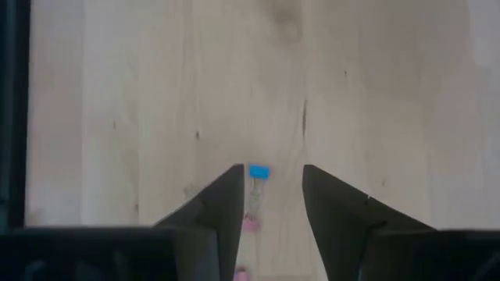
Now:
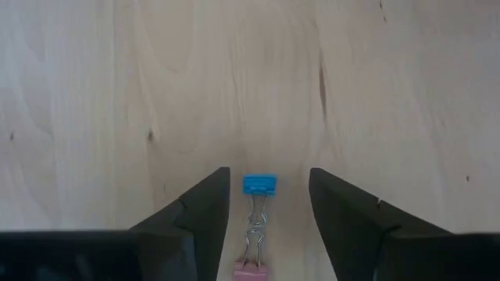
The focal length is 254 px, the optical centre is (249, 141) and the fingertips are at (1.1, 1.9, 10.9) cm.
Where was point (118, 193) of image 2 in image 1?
[175, 168]
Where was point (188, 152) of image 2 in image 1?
[219, 147]
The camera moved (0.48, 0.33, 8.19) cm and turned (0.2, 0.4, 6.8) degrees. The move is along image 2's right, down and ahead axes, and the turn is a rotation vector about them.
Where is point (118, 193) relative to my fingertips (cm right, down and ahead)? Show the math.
In image 1: (175, 168)
Lens distortion: small
Without the rotation = (175, 168) rotated by (-0.2, -0.4, -6.8) degrees = (177, 178)
Disparity in x = 177 - 118 = 59 px
Pixels from centre = 177 - 249 = -72 px
Depth = (focal length * move right - pixels from centre * move ahead) / disparity = (254 * 0.48 - (-72) * 8.19) / 59 = (121.92 - (-589.68)) / 59 = 711.6 / 59 = 12.1 cm
Right of the camera = (x - centre x) * depth / focal length = (118 - 249) * 12.1 / 254 = -6.2 cm
Down from the camera = (y - centre y) * depth / focal length = (193 - 141) * 12.1 / 254 = 2.5 cm
Offset = (right, down, depth) - fingertips = (-6.2, 2.5, 12.1) - (1.1, 1.9, 10.9) = (-7.3, 0.6, 1.2) cm
Would the fingertips close on that exact spot? no
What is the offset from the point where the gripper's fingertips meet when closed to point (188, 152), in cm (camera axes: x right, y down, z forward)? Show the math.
In image 1: (219, 147)
Lens distortion: small
Without the rotation = (219, 147) rotated by (-0.2, -0.4, -6.8) degrees = (218, 152)
Disparity in x = 218 - 188 = 30 px
Pixels from centre = 218 - 249 = -31 px
Depth = (focal length * move right - pixels from centre * move ahead) / disparity = (254 * 0.48 - (-31) * 8.19) / 30 = (121.92 - (-253.89)) / 30 = 375.81 / 30 = 12.5 cm
Right of the camera = (x - centre x) * depth / focal length = (188 - 249) * 12.5 / 254 = -3.0 cm
Down from the camera = (y - centre y) * depth / focal length = (152 - 141) * 12.5 / 254 = 0.5 cm
Offset = (right, down, depth) - fingertips = (-3.0, 0.5, 12.5) - (1.1, 1.9, 10.9) = (-4.1, -1.4, 1.6) cm
Would the fingertips close on that exact spot? no
